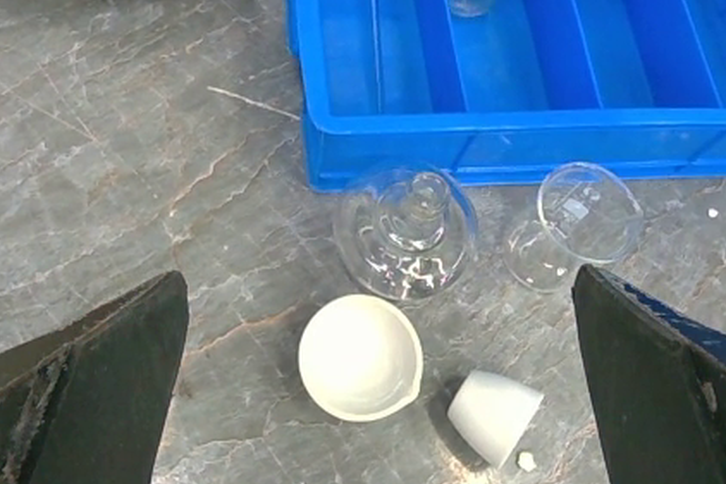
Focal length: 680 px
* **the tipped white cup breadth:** 39 millimetres.
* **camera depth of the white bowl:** 356 millimetres.
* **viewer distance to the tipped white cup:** 338 millimetres.
